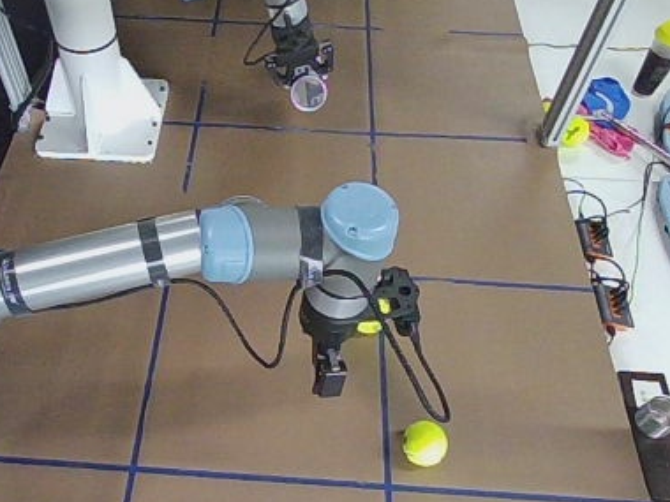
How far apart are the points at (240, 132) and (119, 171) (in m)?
0.285
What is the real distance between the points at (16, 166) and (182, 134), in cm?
36.3
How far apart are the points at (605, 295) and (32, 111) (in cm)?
127.2
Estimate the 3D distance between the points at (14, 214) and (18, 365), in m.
0.353
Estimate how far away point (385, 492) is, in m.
1.001
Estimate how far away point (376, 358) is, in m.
1.135
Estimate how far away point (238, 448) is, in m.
1.041
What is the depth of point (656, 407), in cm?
109.3
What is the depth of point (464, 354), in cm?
114.0
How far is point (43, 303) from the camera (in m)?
0.748
